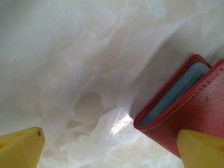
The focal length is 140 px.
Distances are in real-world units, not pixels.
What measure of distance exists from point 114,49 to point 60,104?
60 millimetres

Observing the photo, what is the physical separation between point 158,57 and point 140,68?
0.65 inches

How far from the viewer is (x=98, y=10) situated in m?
0.09

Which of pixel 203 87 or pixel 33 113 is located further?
pixel 33 113

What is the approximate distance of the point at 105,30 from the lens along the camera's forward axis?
9.7 cm

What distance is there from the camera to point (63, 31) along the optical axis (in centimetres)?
9.5

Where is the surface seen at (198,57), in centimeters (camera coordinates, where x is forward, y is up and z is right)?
(10.3, 2.1, 6.7)

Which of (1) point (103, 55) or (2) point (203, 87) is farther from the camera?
(1) point (103, 55)

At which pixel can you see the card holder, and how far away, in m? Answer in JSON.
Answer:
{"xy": [189, 101], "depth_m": 0.083}

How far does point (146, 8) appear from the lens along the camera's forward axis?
0.10m

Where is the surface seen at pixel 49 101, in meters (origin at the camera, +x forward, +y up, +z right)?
(0.107, -0.013, -0.047)

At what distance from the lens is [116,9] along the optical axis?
9.4 cm

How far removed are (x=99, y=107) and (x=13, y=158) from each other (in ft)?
0.21

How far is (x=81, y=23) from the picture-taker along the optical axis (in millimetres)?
94

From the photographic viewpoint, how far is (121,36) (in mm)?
99

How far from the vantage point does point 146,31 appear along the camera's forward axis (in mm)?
99

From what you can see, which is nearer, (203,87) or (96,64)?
(203,87)
